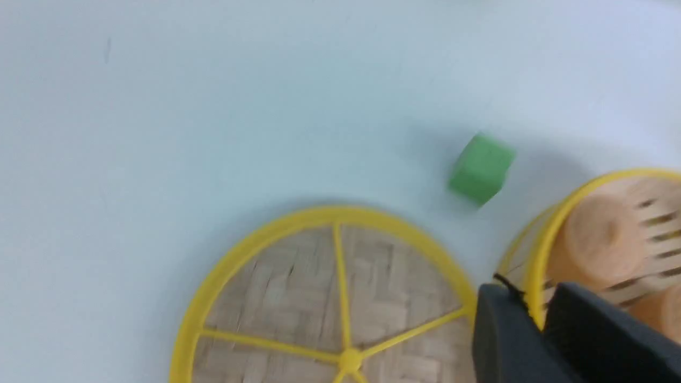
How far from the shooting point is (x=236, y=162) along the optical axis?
0.388 meters

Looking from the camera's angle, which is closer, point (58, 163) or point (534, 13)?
point (58, 163)

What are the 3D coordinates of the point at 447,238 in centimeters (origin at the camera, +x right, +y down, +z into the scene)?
(8.8, 3.8, 39.5)

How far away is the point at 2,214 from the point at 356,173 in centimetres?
26.2

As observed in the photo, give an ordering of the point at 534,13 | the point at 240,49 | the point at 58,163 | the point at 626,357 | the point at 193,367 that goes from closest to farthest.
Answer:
the point at 626,357 → the point at 193,367 → the point at 58,163 → the point at 240,49 → the point at 534,13

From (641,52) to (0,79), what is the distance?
57.8 centimetres

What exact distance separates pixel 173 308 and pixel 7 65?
9.20 inches

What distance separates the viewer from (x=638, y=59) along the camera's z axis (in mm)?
485

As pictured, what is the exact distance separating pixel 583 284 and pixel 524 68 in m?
0.222

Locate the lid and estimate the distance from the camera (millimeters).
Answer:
(329, 298), 329 millimeters

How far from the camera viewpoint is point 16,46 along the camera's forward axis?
387 mm

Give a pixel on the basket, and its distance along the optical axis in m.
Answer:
(537, 266), 0.319 m

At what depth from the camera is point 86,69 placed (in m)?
0.392

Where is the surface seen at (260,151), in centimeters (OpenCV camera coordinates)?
(-6.5, -3.3, 39.4)

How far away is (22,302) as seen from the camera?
1.091ft

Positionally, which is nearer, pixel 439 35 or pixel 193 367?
pixel 193 367

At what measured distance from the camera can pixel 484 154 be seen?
37.6cm

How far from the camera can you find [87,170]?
369 mm

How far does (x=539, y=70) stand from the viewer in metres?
0.463
